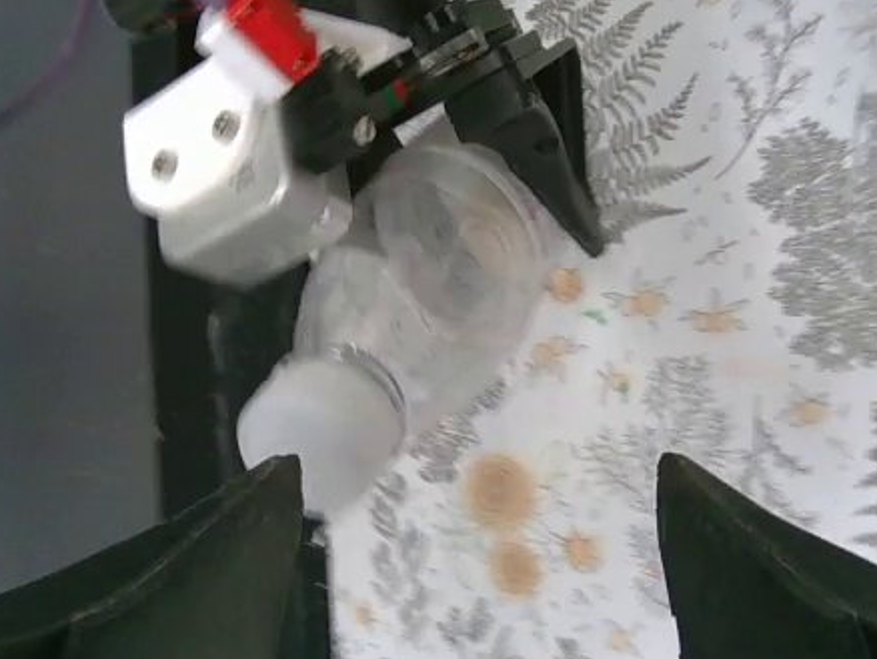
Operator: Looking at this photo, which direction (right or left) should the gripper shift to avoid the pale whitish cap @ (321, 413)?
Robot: right
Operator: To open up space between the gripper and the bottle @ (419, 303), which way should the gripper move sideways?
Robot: right
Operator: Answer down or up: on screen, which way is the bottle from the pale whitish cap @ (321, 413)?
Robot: up
